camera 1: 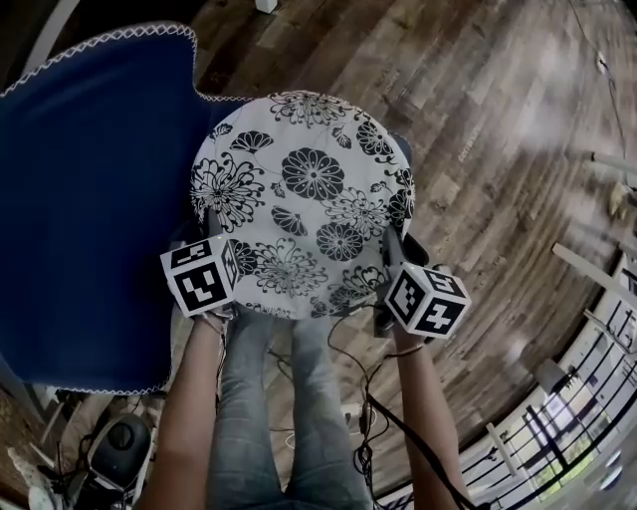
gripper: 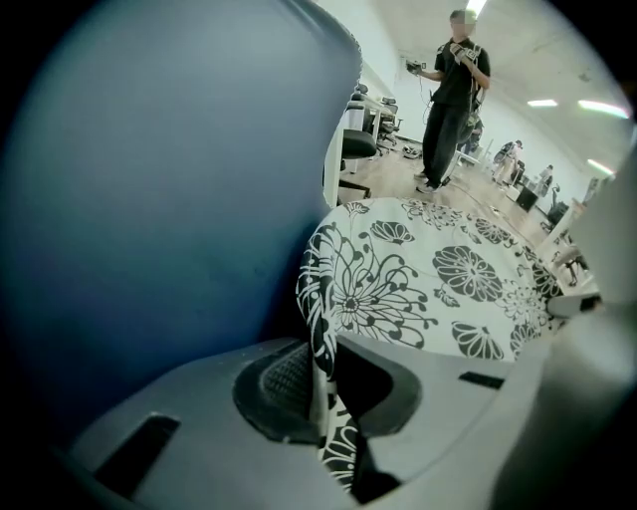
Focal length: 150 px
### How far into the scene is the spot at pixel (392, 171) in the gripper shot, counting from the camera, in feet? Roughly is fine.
5 ft

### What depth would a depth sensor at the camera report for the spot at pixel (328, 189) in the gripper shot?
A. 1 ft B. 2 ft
B.

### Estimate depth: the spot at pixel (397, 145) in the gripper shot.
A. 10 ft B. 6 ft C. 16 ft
A.

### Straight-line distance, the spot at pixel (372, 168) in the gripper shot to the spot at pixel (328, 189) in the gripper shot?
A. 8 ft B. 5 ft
B.

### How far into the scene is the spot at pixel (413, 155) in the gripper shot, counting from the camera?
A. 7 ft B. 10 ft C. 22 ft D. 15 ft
A.

